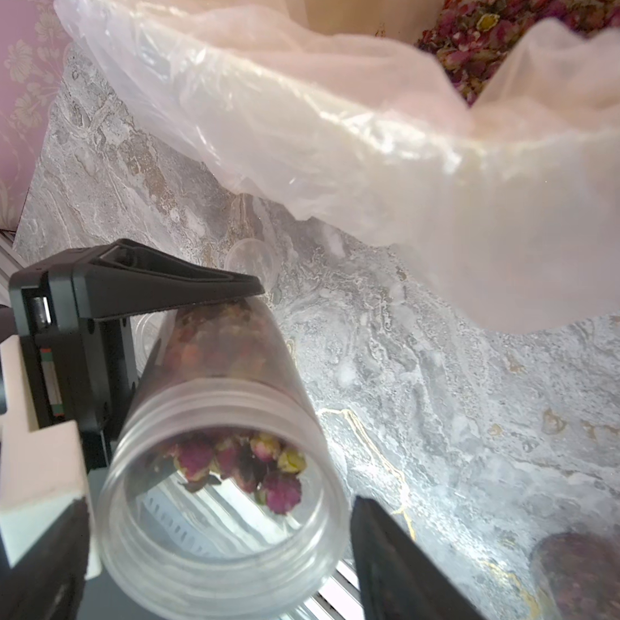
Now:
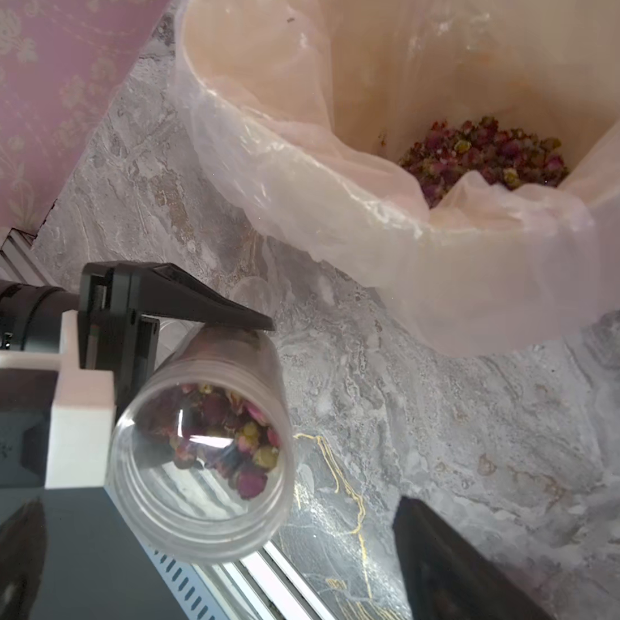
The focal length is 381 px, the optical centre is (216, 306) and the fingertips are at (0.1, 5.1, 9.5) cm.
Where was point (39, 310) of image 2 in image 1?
out of view
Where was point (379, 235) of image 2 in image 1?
[382, 176]
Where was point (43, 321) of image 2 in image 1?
out of view
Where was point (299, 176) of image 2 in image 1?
[239, 98]
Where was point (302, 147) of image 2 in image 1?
[234, 48]
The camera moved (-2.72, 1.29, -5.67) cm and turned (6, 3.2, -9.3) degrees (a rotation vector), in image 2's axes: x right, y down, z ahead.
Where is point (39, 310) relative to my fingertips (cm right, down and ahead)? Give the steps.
Same point in image 1: out of view, so can't triangulate
Depth by eye ~ 21.6 cm
Right of the camera = (x - centre x) * depth / focal length = (39 - 216) * 21.6 / 381 = -10.0 cm
Down from the camera = (y - centre y) * depth / focal length = (310 - 306) * 21.6 / 381 = 0.2 cm
From the fingertips = (right, down, depth) - fingertips = (-10.0, 0.2, 21.6) - (0.1, 5.1, 9.5) = (-10.1, -4.9, 12.1) cm
Between the fingers? no
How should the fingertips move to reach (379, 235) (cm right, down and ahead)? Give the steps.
Same point in image 1: (382, 176)
Lens distortion: small, but non-square pixels can throw off triangulation
Depth by eye ~ 14.0 cm
Right of the camera ~ 6.0 cm
Down from the camera ~ -2.4 cm
From the fingertips = (right, down, depth) - fingertips = (6.0, -2.4, 14.0) - (0.1, 5.1, 9.5) = (5.9, -7.5, 4.5) cm
Between the fingers? no
